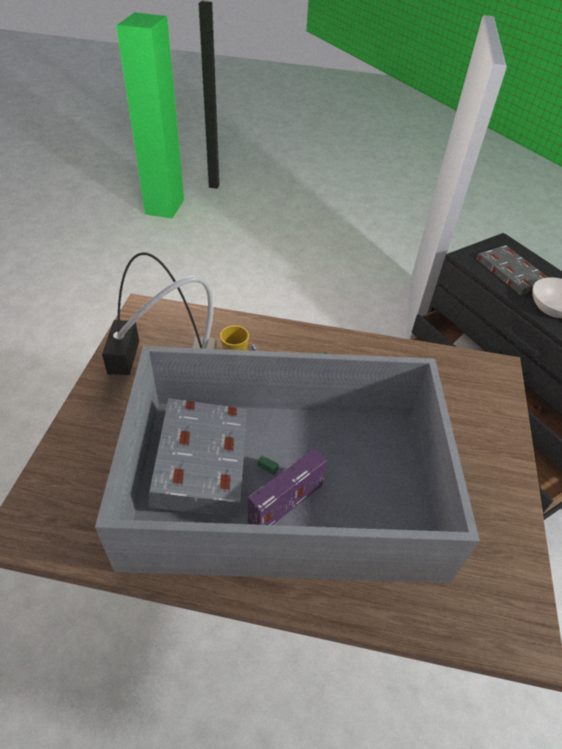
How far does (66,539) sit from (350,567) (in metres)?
0.519

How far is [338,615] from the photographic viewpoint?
93.6 centimetres

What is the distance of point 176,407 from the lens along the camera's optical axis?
1.120 meters

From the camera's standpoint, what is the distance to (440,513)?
3.304ft

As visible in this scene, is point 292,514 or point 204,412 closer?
point 292,514

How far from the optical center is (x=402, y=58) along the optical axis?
4.559 metres

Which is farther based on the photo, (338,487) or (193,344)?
(193,344)

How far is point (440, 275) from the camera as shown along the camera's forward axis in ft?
6.652

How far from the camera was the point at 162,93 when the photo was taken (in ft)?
8.563

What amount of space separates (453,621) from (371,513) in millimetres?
233

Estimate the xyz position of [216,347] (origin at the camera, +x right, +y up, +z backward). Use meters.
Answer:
(-0.160, 0.067, -1.361)

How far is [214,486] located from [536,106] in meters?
3.852

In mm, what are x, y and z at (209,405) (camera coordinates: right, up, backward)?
(-149, -65, -1141)

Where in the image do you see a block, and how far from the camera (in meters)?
(268, 464), 1.107 meters

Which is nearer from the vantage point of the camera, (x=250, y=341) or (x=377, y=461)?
(x=377, y=461)

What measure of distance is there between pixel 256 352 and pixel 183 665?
98.1 centimetres

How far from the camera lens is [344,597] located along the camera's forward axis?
95.7cm

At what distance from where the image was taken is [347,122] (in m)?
4.047
